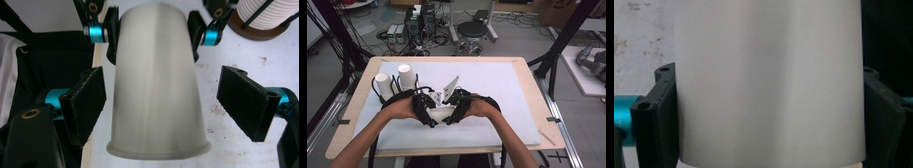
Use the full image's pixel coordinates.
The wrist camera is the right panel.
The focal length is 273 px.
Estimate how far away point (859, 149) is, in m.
0.069
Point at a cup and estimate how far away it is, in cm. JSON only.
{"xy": [768, 53], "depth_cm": 5.9}
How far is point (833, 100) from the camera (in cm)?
6.2
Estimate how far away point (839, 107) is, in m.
0.063
